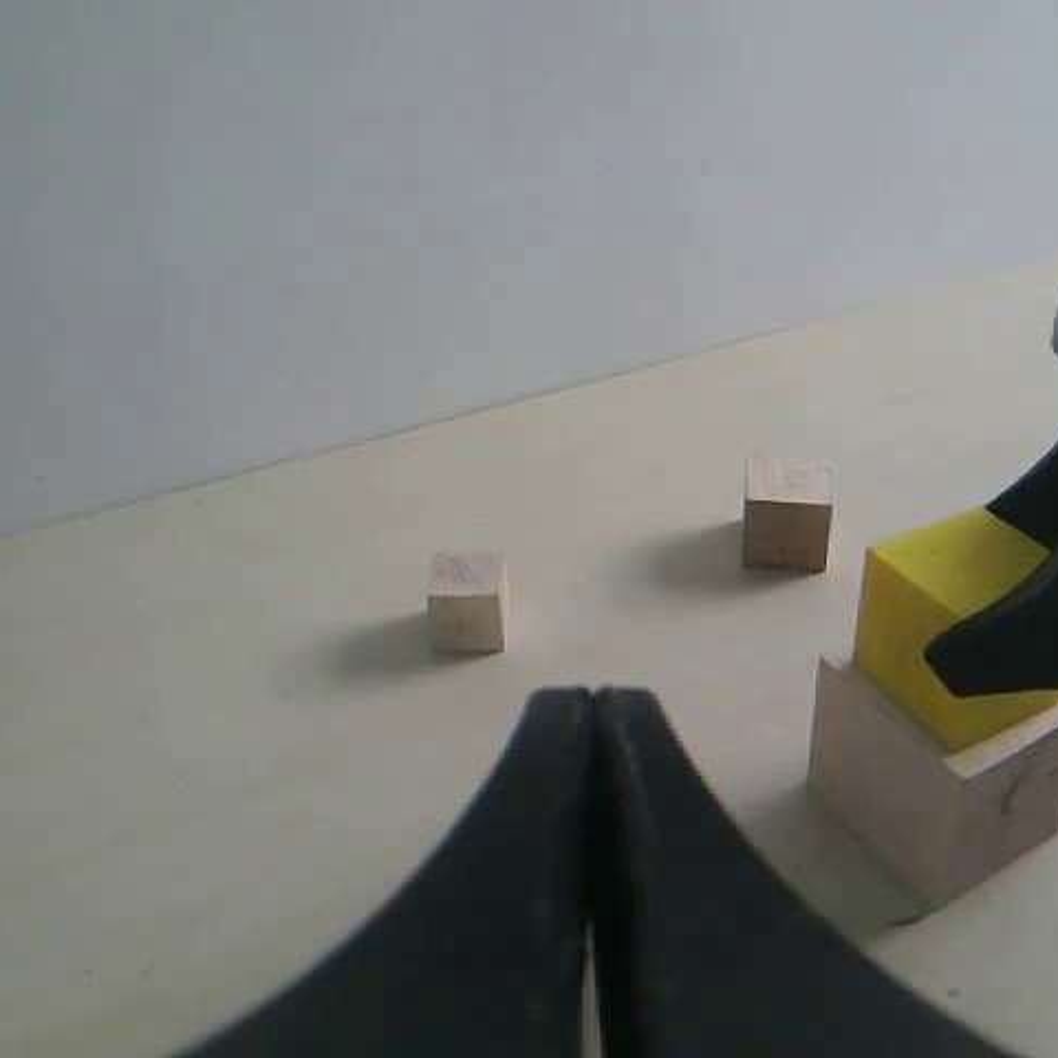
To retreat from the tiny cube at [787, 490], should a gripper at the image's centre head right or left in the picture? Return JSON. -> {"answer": "left"}
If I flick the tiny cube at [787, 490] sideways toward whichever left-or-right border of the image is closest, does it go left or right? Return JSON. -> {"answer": "right"}
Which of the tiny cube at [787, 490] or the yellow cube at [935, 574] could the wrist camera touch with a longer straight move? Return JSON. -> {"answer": "the tiny cube"}
